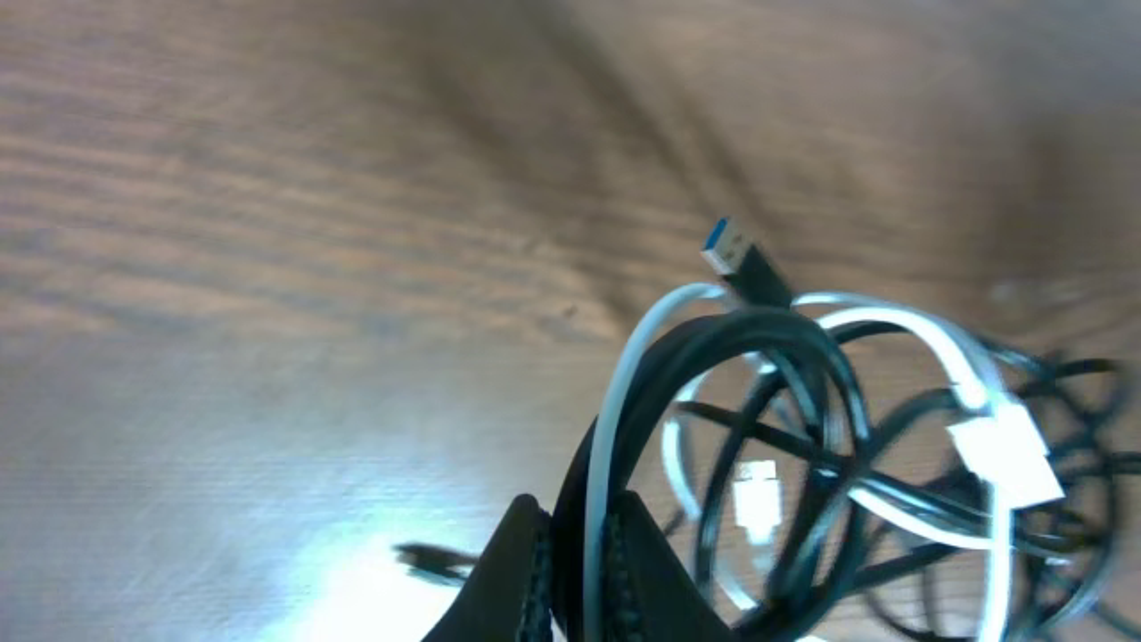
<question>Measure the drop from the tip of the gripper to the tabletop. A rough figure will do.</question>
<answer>The drop is 18 cm.</answer>
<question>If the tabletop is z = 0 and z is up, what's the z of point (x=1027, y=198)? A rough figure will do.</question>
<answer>Its height is 0 cm.</answer>
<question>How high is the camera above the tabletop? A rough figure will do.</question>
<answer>The camera is at 27 cm.</answer>
